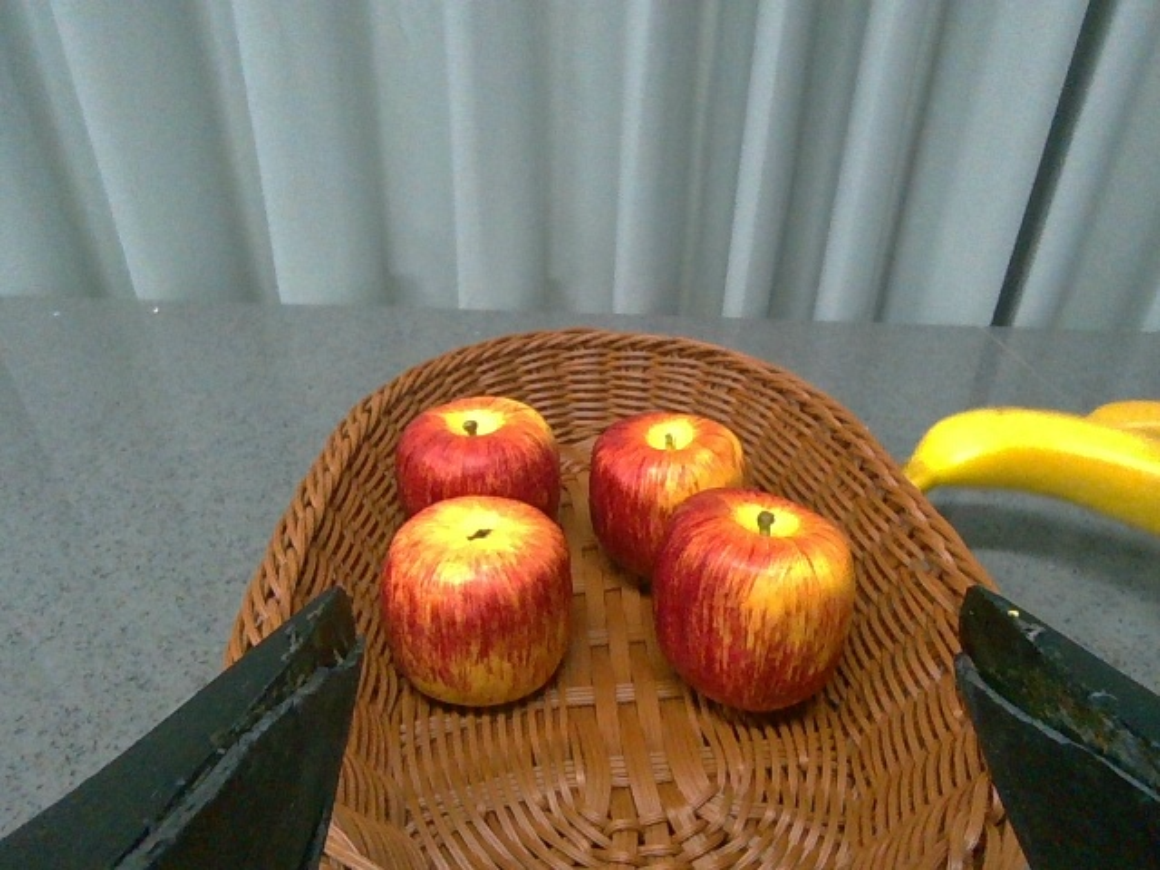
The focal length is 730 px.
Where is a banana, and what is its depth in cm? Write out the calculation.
Position in the image: (1057, 454)
Edge pixels: (1033, 492), (1048, 410)
Size in pixels = sqrt((1048 - 1033)**2 + (492 - 410)**2) = 83 px
True size ~ 3.9 cm
Depth = focal length * true size / size in pixels = 730 * 3.9 / 83 = 34.3 cm
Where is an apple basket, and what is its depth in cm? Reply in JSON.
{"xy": [613, 769], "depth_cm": 23.7}
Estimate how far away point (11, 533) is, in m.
0.361
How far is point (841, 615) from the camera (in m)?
0.229
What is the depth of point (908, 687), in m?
0.237
